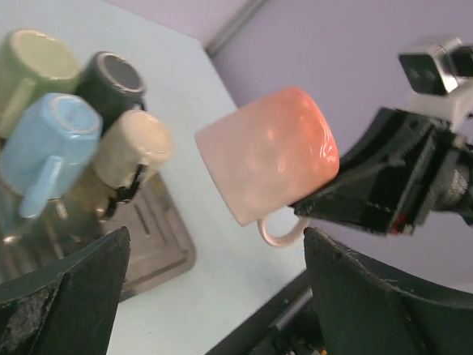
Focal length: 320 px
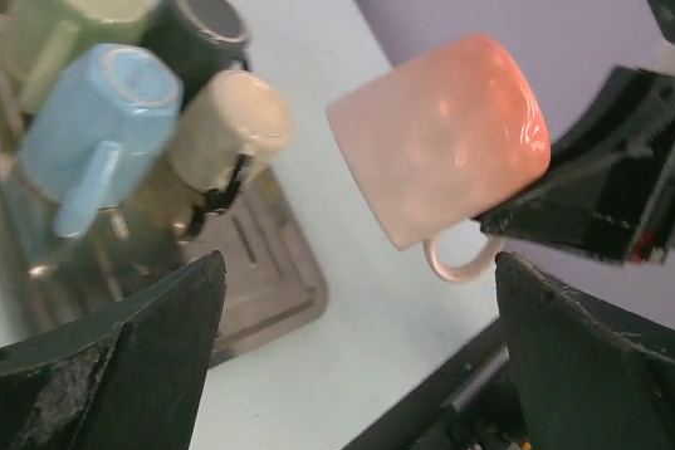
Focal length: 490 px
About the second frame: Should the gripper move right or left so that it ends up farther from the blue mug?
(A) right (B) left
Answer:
A
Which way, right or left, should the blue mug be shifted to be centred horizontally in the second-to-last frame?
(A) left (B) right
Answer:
B
